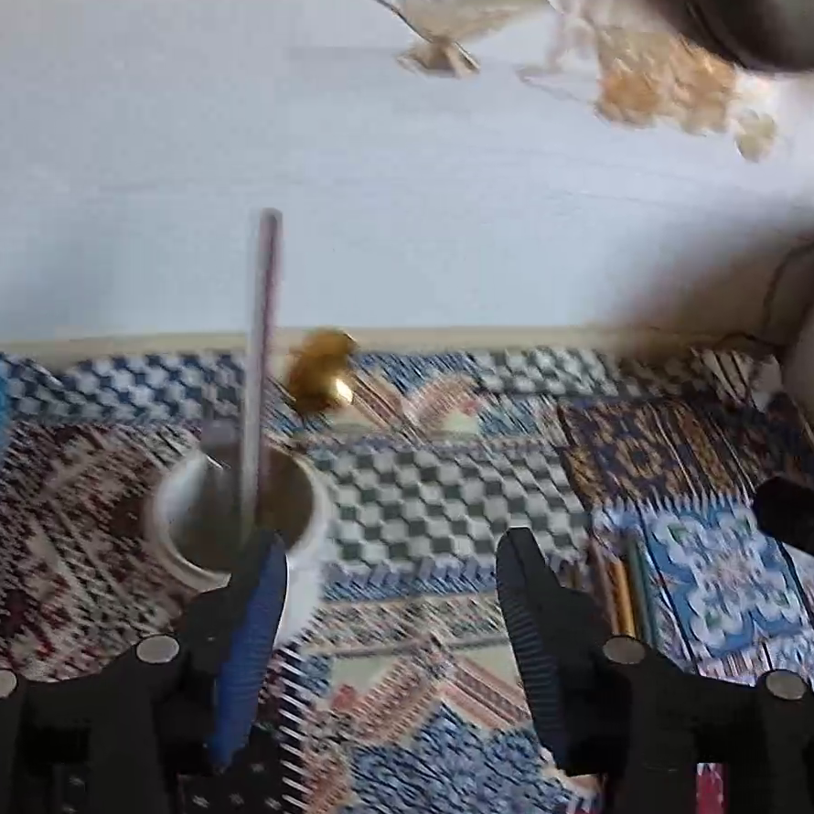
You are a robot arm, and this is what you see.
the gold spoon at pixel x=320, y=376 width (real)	1.3 in
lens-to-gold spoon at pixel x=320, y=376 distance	10.9 in
